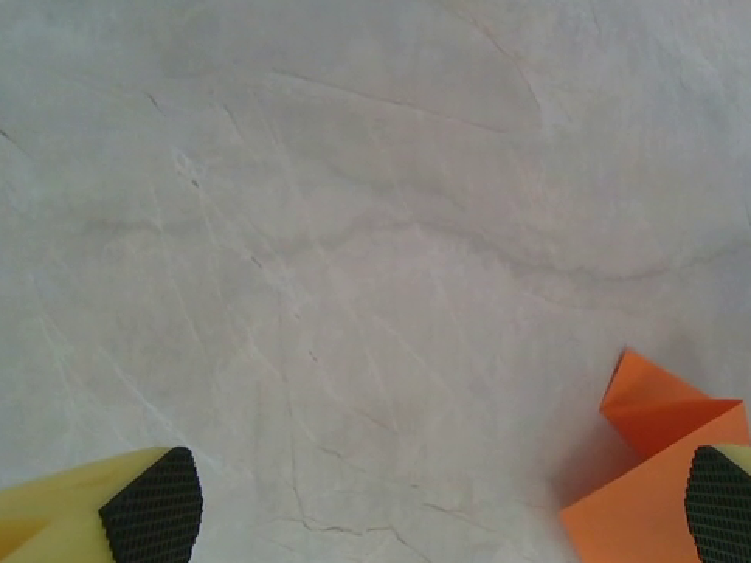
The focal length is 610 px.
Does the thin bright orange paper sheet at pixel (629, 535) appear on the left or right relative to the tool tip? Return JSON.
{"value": "right"}
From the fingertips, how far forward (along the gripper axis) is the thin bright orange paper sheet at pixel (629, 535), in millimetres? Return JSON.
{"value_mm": 124}
